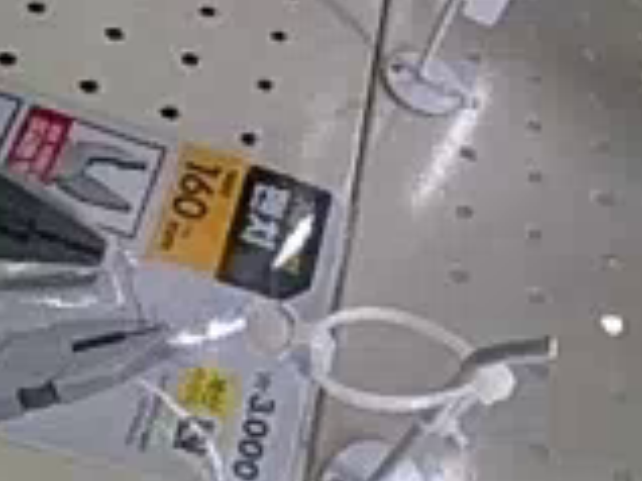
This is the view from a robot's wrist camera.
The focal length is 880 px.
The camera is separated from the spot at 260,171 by 188 millimetres.
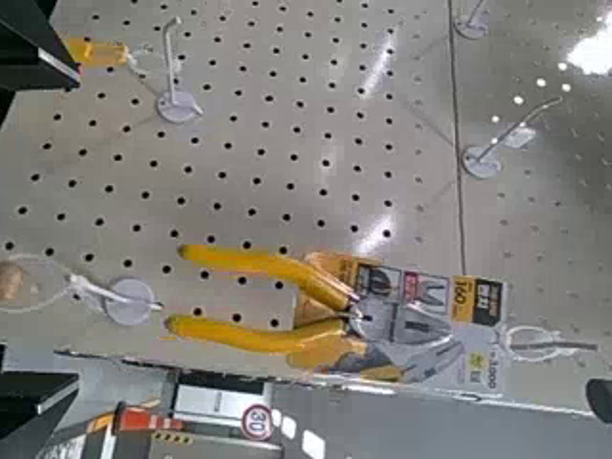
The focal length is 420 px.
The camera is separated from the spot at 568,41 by 490 millimetres.
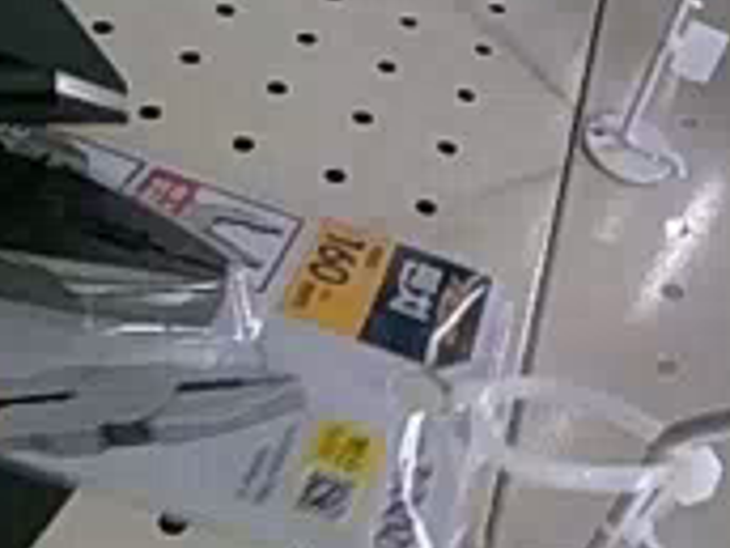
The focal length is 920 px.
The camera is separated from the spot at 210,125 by 286 millimetres.
